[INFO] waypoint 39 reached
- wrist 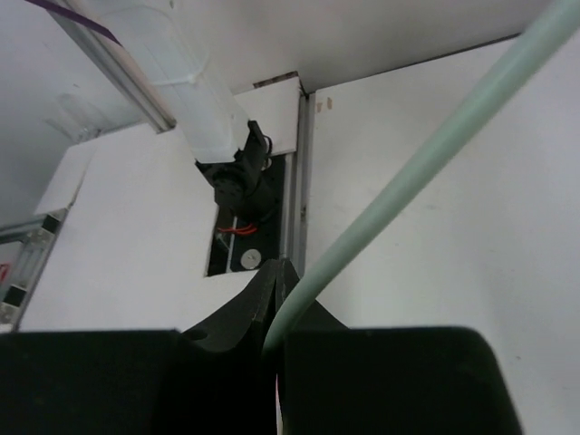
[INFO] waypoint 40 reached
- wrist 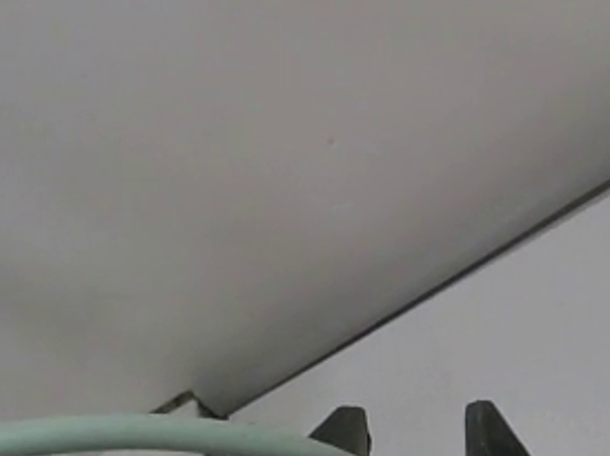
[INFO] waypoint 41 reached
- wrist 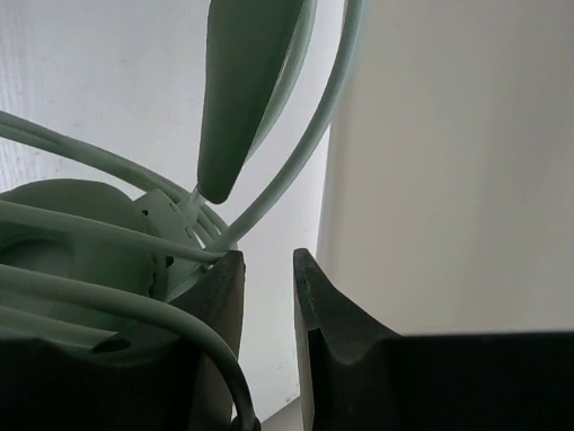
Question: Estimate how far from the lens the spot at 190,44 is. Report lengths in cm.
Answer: About 43.1 cm.

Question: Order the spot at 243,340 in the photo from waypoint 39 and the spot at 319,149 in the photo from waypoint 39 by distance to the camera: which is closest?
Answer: The spot at 243,340 in the photo from waypoint 39.

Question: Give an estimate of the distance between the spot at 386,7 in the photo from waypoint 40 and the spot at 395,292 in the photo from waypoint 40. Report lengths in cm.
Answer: About 30.7 cm.

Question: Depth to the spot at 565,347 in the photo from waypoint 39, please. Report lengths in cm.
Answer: About 31.4 cm.

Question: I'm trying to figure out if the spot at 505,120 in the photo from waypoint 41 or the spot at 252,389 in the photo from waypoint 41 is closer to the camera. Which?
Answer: The spot at 505,120 in the photo from waypoint 41.

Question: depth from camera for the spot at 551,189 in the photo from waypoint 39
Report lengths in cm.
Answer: About 39.3 cm.

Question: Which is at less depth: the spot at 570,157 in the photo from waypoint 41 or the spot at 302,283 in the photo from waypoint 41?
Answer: The spot at 302,283 in the photo from waypoint 41.

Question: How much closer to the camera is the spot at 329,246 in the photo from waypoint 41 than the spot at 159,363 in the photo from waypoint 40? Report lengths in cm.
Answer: 21.7 cm.

